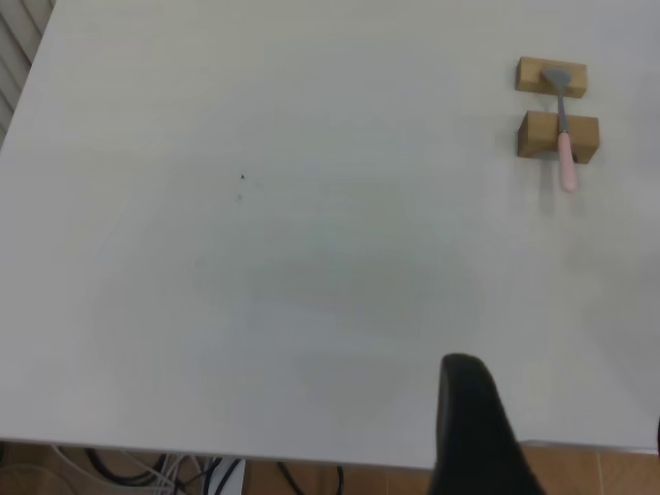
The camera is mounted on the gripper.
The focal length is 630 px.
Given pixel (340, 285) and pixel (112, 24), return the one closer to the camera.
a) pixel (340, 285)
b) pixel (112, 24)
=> a) pixel (340, 285)
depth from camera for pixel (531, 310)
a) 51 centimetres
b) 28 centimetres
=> a) 51 centimetres
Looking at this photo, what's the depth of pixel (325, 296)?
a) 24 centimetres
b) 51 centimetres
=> b) 51 centimetres
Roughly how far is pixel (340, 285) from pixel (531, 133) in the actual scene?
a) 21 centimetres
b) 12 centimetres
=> a) 21 centimetres
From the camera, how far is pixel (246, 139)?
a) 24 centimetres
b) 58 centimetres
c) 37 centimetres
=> b) 58 centimetres
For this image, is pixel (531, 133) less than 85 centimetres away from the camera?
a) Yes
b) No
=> a) Yes
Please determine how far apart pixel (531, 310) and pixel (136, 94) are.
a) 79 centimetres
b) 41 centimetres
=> b) 41 centimetres
